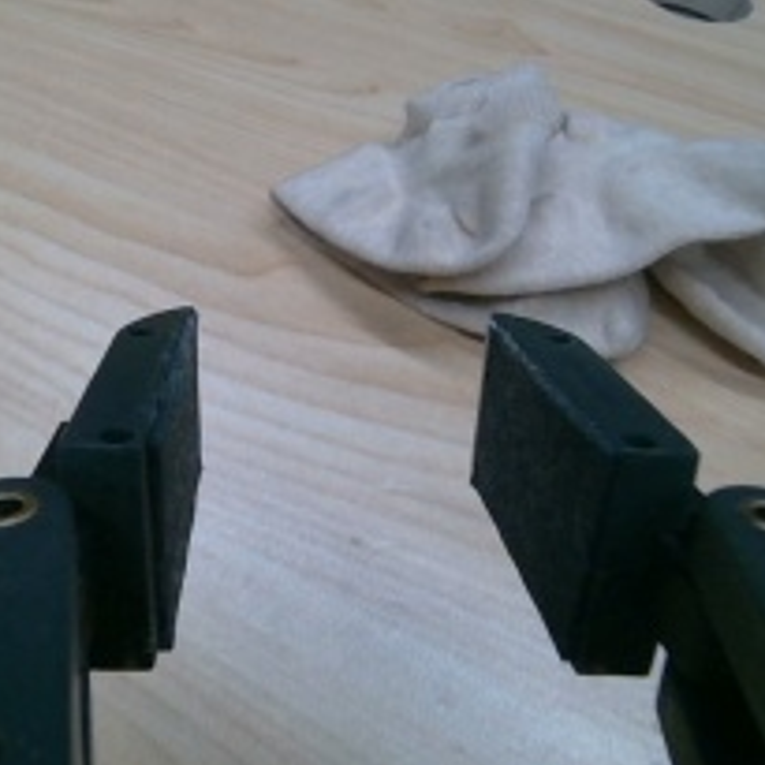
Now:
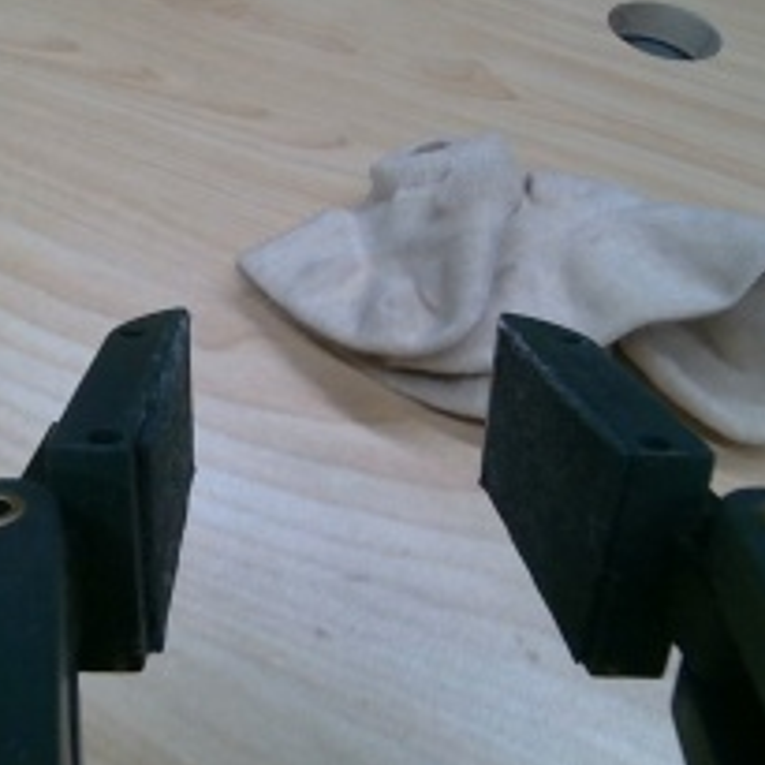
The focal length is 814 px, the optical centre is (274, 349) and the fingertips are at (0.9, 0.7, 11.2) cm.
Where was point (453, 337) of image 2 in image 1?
[491, 254]
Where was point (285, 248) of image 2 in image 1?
[320, 178]
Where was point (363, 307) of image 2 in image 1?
[399, 232]
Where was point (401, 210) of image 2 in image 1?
[436, 140]
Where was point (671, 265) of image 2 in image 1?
[711, 192]
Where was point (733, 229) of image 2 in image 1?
out of view
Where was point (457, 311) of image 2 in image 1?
[495, 229]
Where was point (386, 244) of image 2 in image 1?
[421, 173]
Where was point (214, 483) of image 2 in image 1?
[248, 400]
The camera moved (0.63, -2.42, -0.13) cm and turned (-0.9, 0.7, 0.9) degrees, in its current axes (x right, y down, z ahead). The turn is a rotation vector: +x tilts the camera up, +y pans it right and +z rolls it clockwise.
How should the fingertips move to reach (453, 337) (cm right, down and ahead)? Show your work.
In image 1: (491, 254)
Lens distortion: small
Corrected for the turn = (491, 254) rotated by (0.9, -0.7, -0.9) degrees = (479, 238)
Shift in y = 238 - 337 = -99 px
Pixels from centre = 238 - 349 = -111 px
Depth = (focal length × move down - pixels from centre × move ahead) / shift = (814 × (-2.42) - (-111) × (-0.13)) / (-99) = (-1969.88 - 14.43) / (-99) = -1984.31 / (-99) = 20.0 cm
Right of the camera = (x - centre x) × depth / focal length = (453 - 274) × 20.0 / 814 = 4.4 cm
Down from the camera = (y - centre y) × depth / focal length = (337 - 349) × 20.0 / 814 = -0.3 cm
Offset = (right, down, depth) - fingertips = (4.4, -0.3, 20.0) - (0.9, 0.7, 11.2) = (3.5, -1.0, 8.8) cm
Would closing now pinch that exact spot? no
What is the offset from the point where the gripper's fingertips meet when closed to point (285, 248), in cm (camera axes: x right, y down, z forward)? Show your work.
In image 1: (320, 178)
Lens distortion: small
Corrected for the turn = (320, 178) rotated by (0.9, -0.7, -0.9) degrees = (307, 164)
Shift in y = 164 - 248 = -84 px
Pixels from centre = 164 - 349 = -185 px
Depth = (focal length × move down - pixels from centre × move ahead) / shift = (814 × (-2.42) - (-185) × (-0.13)) / (-84) = (-1969.88 - 24.05) / (-84) = -1993.93 / (-84) = 23.7 cm
Right of the camera = (x - centre x) × depth / focal length = (285 - 274) × 23.7 / 814 = 0.3 cm
Down from the camera = (y - centre y) × depth / focal length = (248 - 349) × 23.7 / 814 = -2.9 cm
Offset = (right, down, depth) - fingertips = (0.3, -2.9, 23.7) - (0.9, 0.7, 11.2) = (-0.6, -3.6, 12.5) cm
Would closing now pinch that exact spot? no
